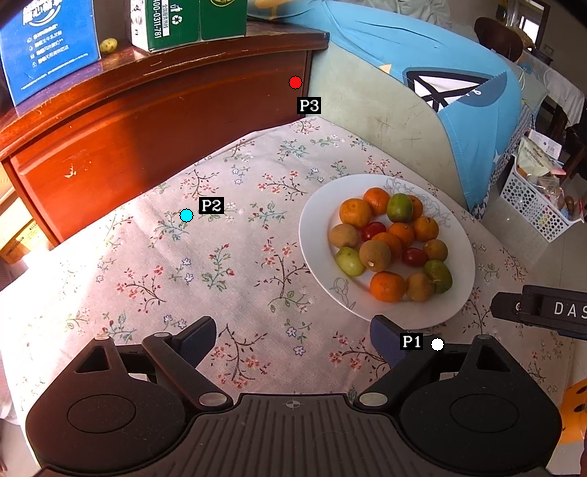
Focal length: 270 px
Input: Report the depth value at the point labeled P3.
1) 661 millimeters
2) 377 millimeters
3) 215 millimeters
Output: 2
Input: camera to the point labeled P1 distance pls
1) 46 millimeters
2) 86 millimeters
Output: 2
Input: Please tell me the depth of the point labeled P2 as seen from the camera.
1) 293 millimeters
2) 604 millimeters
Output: 1
